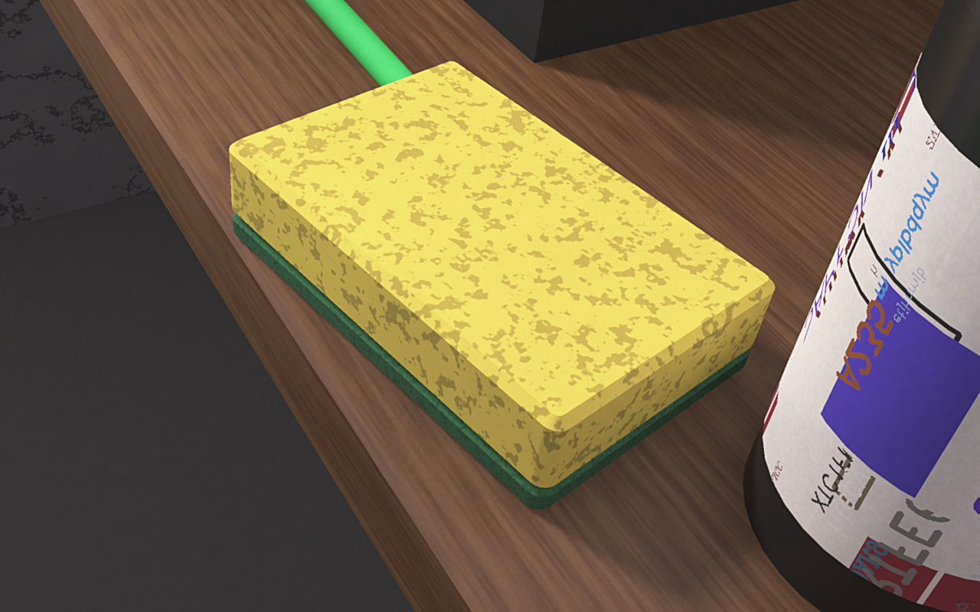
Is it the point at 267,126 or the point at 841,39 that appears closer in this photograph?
the point at 267,126

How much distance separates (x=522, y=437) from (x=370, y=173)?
0.247ft

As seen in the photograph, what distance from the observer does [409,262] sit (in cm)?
23.1

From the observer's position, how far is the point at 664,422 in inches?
9.46

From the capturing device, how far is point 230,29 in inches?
13.40

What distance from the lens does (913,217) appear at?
0.167 meters

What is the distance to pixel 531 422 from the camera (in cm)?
20.8

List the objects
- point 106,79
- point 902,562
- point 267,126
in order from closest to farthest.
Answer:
point 902,562, point 267,126, point 106,79

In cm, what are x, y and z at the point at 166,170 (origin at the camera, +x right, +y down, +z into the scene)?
(-8.9, -3.7, 30.7)

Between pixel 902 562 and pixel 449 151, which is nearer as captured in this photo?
pixel 902 562

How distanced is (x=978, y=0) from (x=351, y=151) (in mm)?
144

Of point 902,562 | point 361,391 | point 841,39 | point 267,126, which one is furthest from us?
point 841,39

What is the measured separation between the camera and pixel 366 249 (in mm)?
232

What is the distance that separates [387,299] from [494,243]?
2.7cm

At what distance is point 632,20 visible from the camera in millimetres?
359

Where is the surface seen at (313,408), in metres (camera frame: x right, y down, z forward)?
(-0.040, 0.023, 0.253)

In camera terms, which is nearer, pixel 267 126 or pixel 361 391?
pixel 361 391

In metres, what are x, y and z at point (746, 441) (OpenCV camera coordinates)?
(0.055, 0.029, 0.242)

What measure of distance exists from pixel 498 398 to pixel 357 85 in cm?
14.6

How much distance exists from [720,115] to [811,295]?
0.262 ft

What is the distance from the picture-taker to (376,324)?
0.775 feet

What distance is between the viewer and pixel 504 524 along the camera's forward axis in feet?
0.716

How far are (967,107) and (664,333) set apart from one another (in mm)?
84
